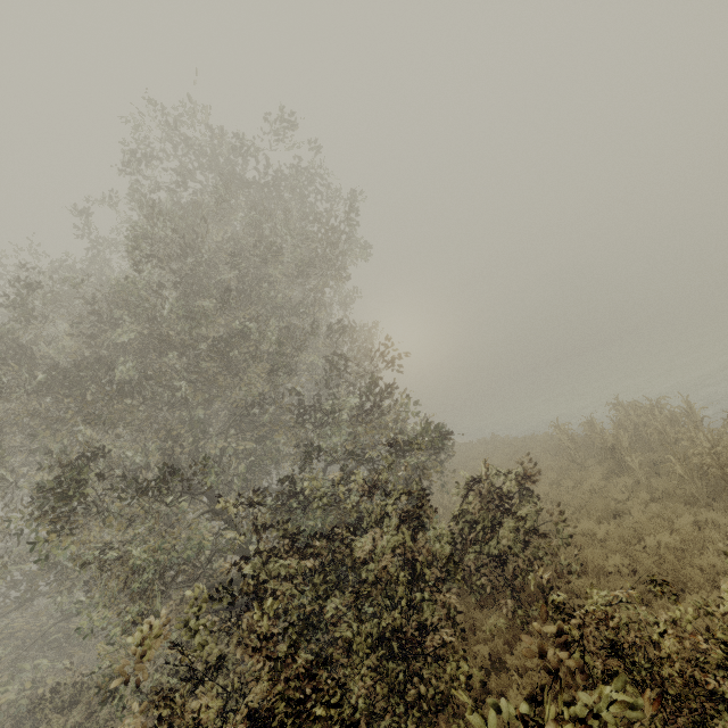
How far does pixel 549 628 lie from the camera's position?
136 inches

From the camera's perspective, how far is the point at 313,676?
3.16 meters

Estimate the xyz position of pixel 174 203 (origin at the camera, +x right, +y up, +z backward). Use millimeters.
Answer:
(-5687, 4833, -10930)

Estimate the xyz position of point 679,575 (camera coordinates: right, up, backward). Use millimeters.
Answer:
(6236, -4169, -7191)

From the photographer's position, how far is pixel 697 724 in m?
3.70

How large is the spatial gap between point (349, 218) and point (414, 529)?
9434 mm

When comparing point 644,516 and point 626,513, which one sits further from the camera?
point 626,513

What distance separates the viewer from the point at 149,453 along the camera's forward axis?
29.7 feet

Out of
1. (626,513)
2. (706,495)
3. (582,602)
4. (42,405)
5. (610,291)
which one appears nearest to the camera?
(582,602)

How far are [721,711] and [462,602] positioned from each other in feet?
22.0

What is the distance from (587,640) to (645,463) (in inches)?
459

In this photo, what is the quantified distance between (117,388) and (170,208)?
4850 mm

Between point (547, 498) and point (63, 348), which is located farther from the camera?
point (547, 498)

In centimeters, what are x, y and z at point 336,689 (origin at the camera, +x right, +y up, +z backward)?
(-24, -281, -314)

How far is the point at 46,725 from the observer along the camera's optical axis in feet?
30.8

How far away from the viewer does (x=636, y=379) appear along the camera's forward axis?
29.2 metres

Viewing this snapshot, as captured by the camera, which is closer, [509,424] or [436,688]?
[436,688]

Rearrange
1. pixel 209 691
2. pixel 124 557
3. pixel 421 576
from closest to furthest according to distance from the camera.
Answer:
pixel 209 691, pixel 421 576, pixel 124 557

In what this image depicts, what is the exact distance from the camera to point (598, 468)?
1366 centimetres

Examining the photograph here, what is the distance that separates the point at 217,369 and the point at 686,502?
12.8 m

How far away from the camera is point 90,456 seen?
6.39 meters

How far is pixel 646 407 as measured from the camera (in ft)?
45.3
